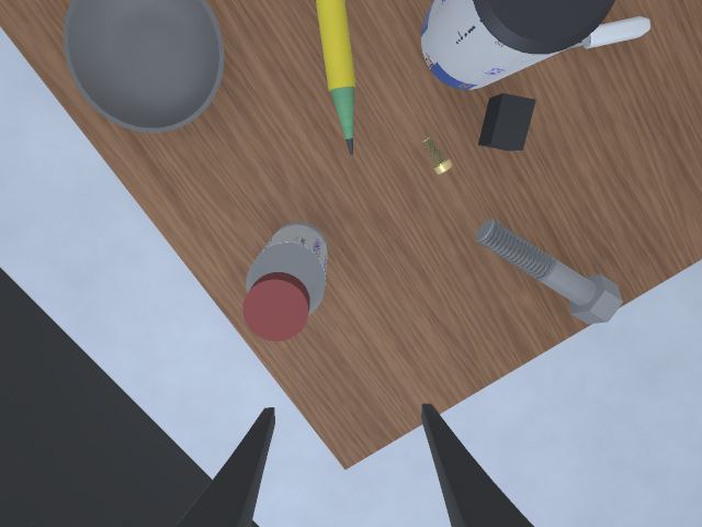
Question: Estimate, in the real 3D scene, the distance from point 609,460 to the block at 507,122.
Answer: 0.306 m.

Question: Estimate, in the real 3D scene, the distance from the plug at 615,32 to point 436,299.
Answer: 0.216 m.

Question: Estimate, in the real 3D scene, the distance from the bolt at 437,156 to the can at 501,35.
Answer: 0.122 m.

Question: Estimate, in the real 3D scene, the distance from the bottle at 286,282 to the bowl at 145,59.
Answer: 0.203 m.

Question: Estimate, in the real 3D scene, the distance from the marker at 338,62 to point 284,62.
Answer: 0.041 m.

Question: Estimate, in the real 3D scene, the distance from point 59,484 to point 71,385.
Answer: 0.303 m.

